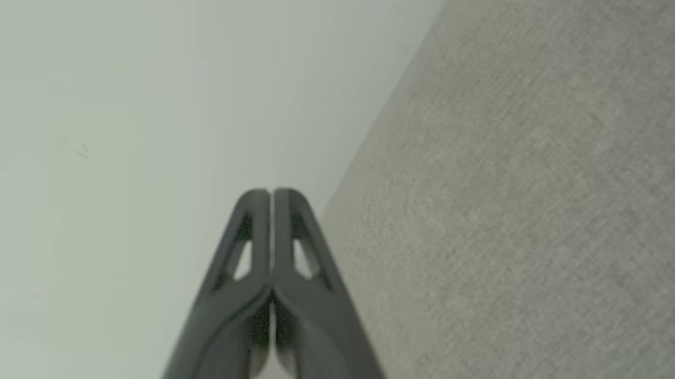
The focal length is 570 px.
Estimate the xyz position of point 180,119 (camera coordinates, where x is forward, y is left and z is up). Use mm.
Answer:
(680, 194, 88)

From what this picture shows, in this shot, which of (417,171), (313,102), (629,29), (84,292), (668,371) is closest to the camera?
(668,371)

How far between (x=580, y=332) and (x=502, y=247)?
55mm

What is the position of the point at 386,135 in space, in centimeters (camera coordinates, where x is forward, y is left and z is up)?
(40.9, -3.4, 3.9)

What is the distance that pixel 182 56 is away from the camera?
2.074ft

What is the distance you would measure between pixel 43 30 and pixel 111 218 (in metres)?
0.274

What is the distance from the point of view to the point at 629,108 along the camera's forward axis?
215mm

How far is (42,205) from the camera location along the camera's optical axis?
0.739 metres

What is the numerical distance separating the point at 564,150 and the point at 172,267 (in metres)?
0.684

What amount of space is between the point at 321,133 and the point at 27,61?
0.364m

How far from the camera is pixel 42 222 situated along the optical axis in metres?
0.756

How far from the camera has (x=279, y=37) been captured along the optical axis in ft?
2.071

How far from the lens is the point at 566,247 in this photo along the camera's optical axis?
8.74 inches

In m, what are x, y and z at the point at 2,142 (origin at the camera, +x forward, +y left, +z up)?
(0.680, 0.432, 0.061)

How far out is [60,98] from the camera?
2.137 feet

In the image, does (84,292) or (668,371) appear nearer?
(668,371)

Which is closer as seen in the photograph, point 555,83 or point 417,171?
point 555,83

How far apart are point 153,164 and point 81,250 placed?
7.73 inches

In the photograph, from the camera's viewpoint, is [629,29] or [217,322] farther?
[629,29]

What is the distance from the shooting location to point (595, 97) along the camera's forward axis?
0.757ft

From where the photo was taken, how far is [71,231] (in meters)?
0.768

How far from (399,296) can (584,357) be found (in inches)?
4.92

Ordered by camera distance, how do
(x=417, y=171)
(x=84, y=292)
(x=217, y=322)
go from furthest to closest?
(x=84, y=292) > (x=417, y=171) > (x=217, y=322)
